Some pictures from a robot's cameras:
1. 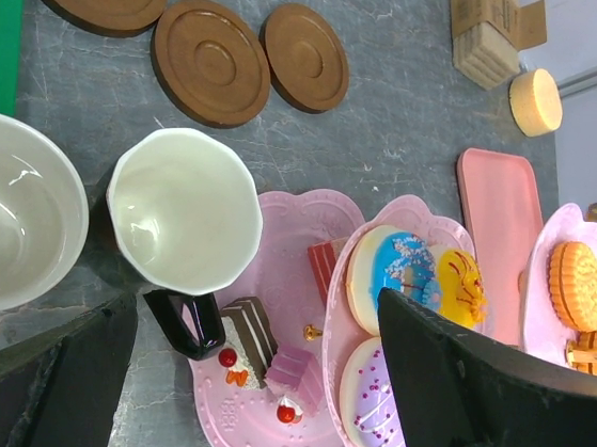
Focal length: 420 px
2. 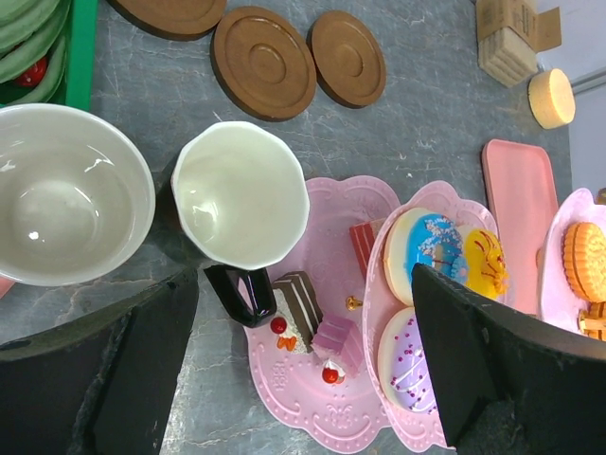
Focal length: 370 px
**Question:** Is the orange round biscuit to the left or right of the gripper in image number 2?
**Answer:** right

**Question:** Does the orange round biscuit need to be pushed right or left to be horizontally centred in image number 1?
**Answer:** left

